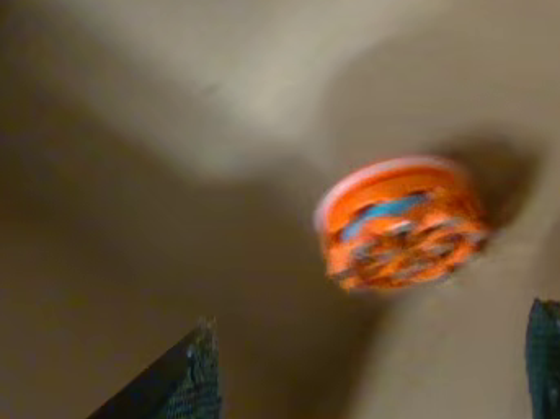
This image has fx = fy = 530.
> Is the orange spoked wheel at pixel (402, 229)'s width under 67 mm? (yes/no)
yes
